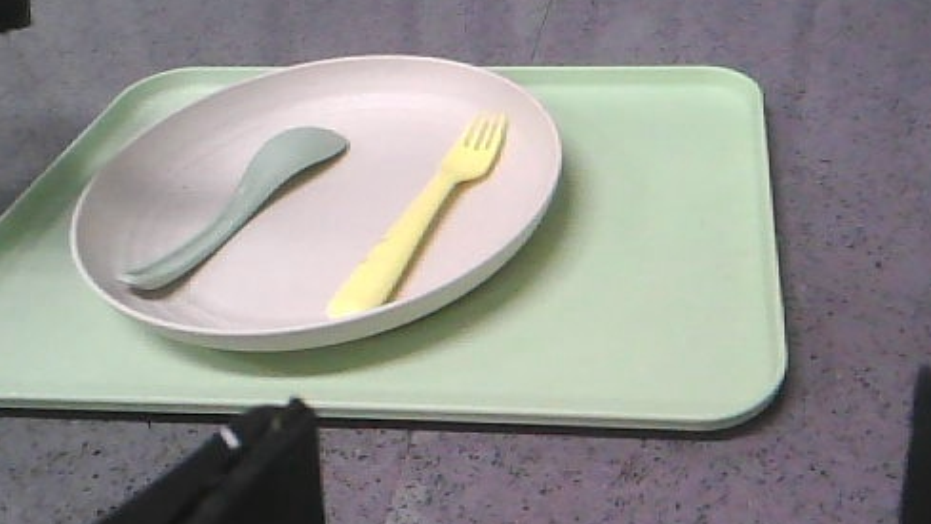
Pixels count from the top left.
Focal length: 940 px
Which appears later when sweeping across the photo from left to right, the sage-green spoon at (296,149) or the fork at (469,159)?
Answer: the fork
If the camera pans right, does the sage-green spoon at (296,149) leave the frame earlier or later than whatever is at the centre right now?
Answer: earlier
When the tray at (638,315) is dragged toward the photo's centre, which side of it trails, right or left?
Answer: right
